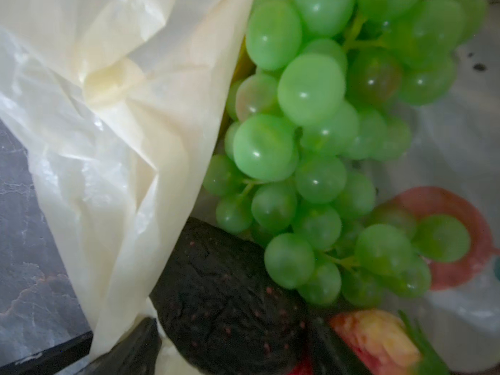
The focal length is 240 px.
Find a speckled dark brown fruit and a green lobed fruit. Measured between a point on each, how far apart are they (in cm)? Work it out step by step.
Speckled dark brown fruit: pixel (231, 319), depth ≈ 9.1 cm
Green lobed fruit: pixel (288, 255), depth ≈ 8.8 cm
Offset across the image ≈ 3.2 cm
Depth offset = 9.1 - 8.8 = 0.3 cm
Distance = √(offset across the image² + depth offset²) = √(3.2² + 0.3²) = 3.2 cm
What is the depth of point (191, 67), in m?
0.075
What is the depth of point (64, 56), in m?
0.069
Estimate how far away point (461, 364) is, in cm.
10.7
